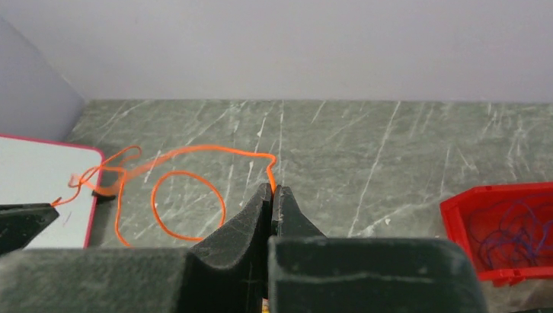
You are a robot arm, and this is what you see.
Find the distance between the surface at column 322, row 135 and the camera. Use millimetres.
about 653 mm

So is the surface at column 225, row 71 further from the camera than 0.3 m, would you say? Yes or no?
yes

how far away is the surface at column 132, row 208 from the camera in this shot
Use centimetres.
about 67.1 cm

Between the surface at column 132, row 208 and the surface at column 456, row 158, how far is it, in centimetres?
about 61.8 cm

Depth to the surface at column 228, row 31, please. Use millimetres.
about 607 mm

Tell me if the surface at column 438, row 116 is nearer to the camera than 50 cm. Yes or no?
no

